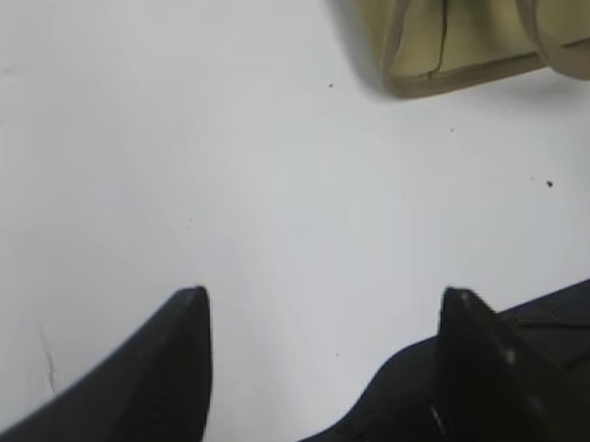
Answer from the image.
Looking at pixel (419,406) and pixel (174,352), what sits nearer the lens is pixel (174,352).
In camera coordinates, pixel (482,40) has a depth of 37.3 centimetres.
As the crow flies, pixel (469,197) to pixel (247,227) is 13.8 centimetres.
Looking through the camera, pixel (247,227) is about 37.6 centimetres away.
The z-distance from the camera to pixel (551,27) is 37.5 centimetres.
